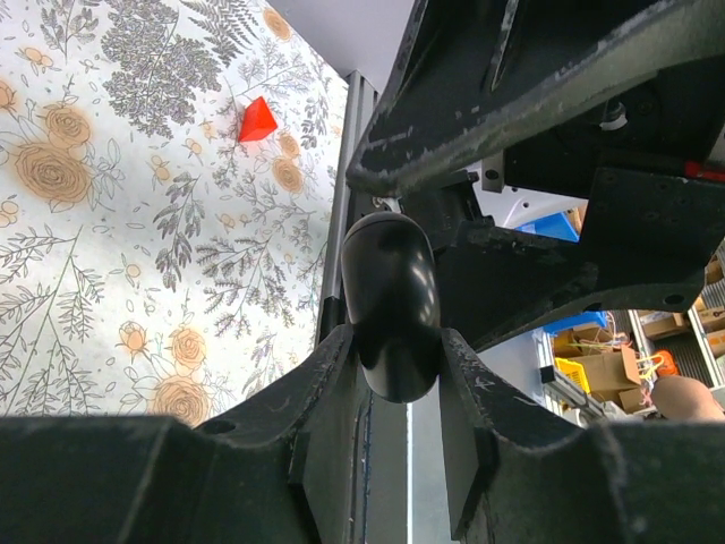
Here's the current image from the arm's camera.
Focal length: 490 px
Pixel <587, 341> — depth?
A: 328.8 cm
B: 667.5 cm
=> A
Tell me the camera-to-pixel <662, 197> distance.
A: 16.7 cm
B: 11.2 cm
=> A
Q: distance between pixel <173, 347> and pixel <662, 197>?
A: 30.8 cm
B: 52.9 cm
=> A
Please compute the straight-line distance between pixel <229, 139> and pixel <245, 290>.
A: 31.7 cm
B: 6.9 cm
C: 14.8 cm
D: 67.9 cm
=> C
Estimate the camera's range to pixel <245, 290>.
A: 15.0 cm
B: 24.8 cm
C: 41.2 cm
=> C
